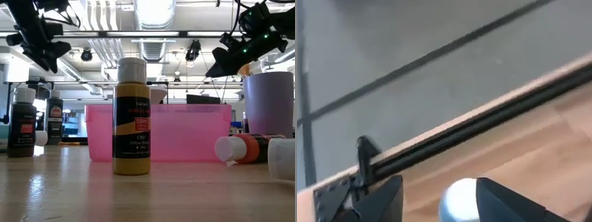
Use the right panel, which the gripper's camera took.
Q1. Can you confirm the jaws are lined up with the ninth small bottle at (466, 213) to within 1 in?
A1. no

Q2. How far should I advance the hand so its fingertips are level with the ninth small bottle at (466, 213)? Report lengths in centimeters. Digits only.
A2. 7.1

